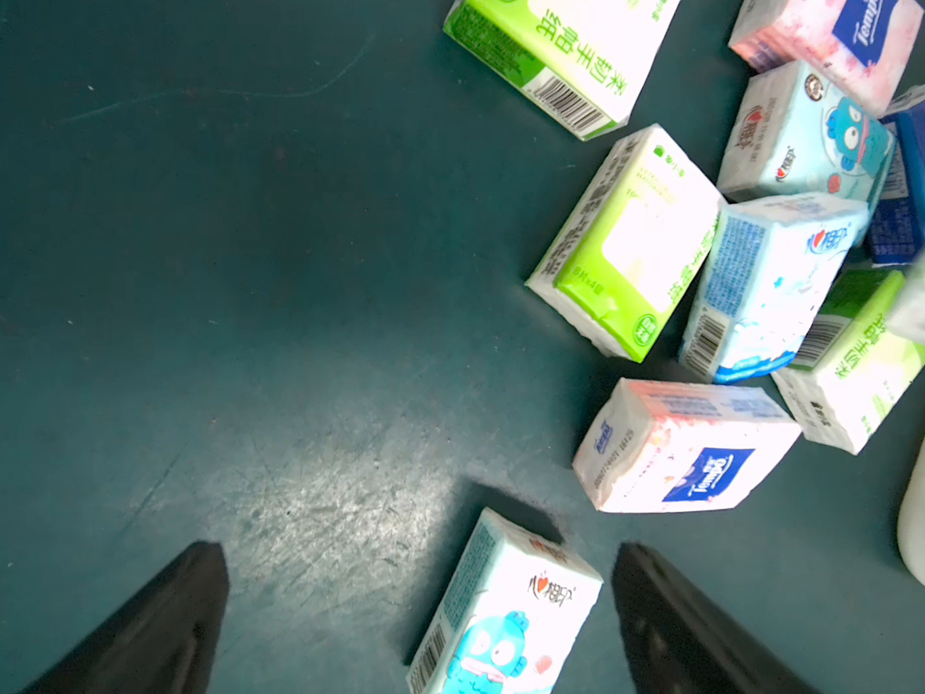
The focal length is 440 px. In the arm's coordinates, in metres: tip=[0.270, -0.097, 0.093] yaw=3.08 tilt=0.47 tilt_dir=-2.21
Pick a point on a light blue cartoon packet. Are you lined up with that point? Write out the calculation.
Light blue cartoon packet: at (522, 592)
Going straight down, the gripper lands at: (367, 444)
Error right in the picture ≈ 0.056 m
Error up in the picture ≈ -0.051 m
Picture right, in the arm's axes = (cos(yaw), sin(yaw)) = (cos(3.08), sin(3.08)) = (-0.998, 0.062)
Picture up, in the arm's axes = (-sin(yaw), cos(yaw)) = (-0.062, -0.998)
Move = error right * picture right + error up * picture up = 0.056 * (-0.998, 0.062) + (-0.051) * (-0.062, -0.998) = (-0.053, 0.054) m
New position = tip + move = (0.270, -0.097) + (-0.053, 0.054) = (0.217, -0.043) m
Distance to move = sqrt((-0.053)^2 + 0.054^2) = 0.076 m
Lined up (within 0.02 m)? 0.076 >= 0.02, so no
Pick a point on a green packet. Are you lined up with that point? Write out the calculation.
Green packet: at (562, 12)
Going straight down, the gripper lands at: (367, 444)
Error right in the picture ≈ 0.065 m
Error up in the picture ≈ 0.147 m
Picture right, in the arm's axes = (cos(yaw), sin(yaw)) = (cos(3.08), sin(3.08)) = (-0.998, 0.062)
Picture up, in the arm's axes = (-sin(yaw), cos(yaw)) = (-0.062, -0.998)
Move = error right * picture right + error up * picture up = 0.065 * (-0.998, 0.062) + 0.147 * (-0.062, -0.998) = (-0.074, -0.143) m
New position = tip + move = (0.270, -0.097) + (-0.074, -0.143) = (0.196, -0.240) m
Distance to move = sqrt((-0.074)^2 + (-0.143)^2) = 0.161 m
Lined up (within 0.02 m)? 0.161 >= 0.02, so no
